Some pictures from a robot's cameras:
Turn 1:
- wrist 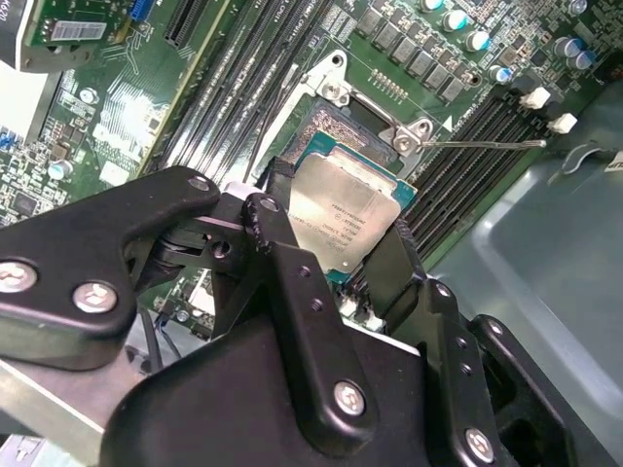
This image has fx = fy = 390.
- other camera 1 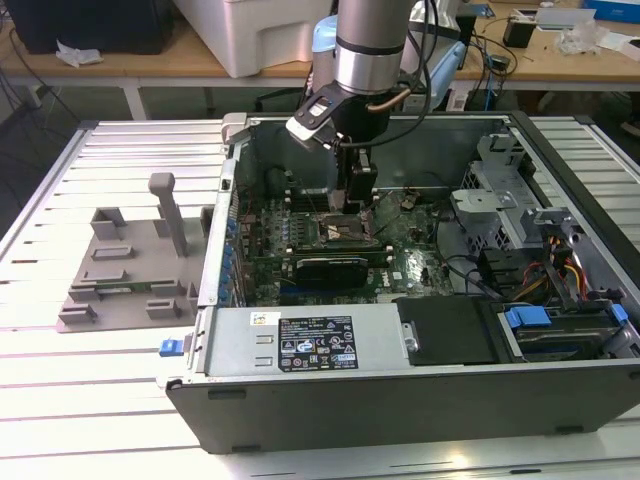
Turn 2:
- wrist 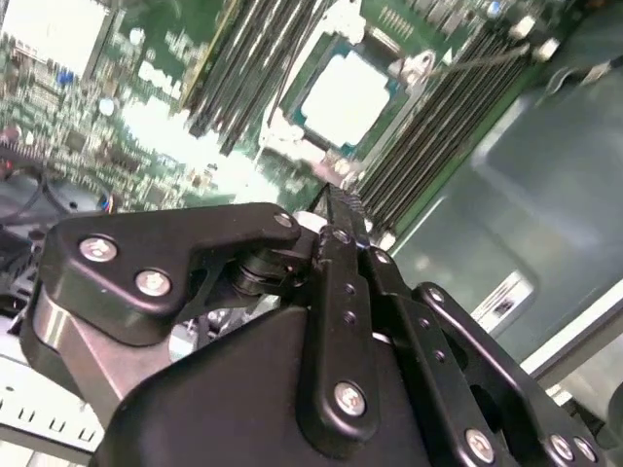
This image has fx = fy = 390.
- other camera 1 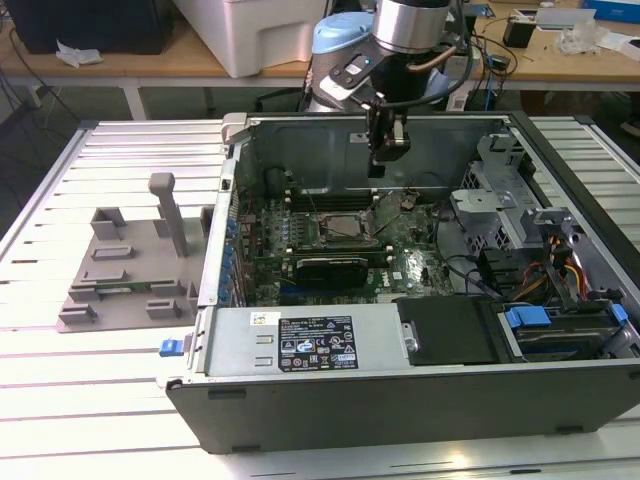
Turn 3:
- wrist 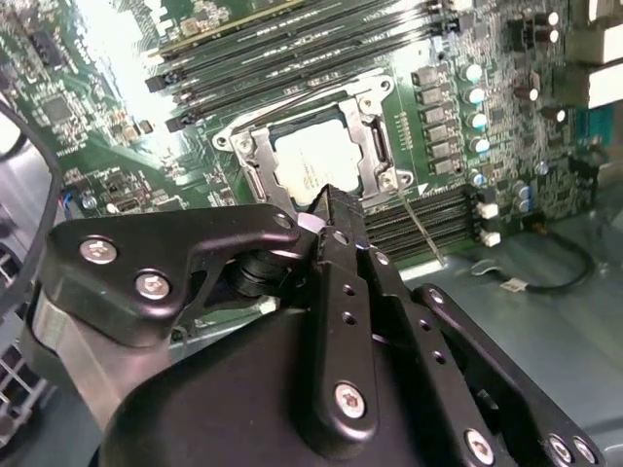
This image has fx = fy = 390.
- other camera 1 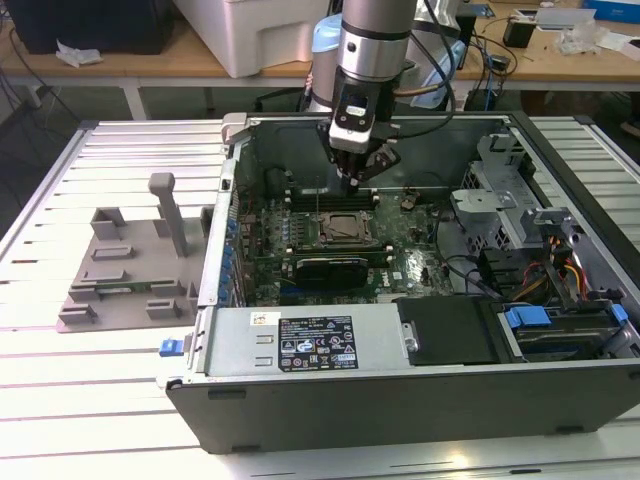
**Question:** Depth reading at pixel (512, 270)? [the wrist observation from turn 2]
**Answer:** Approximately 19 cm.

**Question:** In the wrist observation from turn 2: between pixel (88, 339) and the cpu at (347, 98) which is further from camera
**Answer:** My answer is the cpu at (347, 98).

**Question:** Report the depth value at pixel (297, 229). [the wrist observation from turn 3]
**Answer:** About 12 cm from the camera.

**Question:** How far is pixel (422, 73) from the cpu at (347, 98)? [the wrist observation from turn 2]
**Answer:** Roughly 5 cm.

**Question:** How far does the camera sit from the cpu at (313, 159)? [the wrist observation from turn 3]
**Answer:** That's 22 cm.

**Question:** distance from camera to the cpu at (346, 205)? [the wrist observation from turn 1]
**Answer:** 15 cm from the camera.

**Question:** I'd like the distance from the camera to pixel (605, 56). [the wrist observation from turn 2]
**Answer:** Roughly 20 cm.

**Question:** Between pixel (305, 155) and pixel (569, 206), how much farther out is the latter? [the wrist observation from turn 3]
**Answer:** Pixel (569, 206) is farther by 4 cm.

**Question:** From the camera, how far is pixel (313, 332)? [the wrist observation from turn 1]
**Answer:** I'd say 7 cm.

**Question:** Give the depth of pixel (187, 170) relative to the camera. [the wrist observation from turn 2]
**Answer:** 26 cm.

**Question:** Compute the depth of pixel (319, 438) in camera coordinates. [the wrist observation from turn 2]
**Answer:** I'd estimate 6 cm.

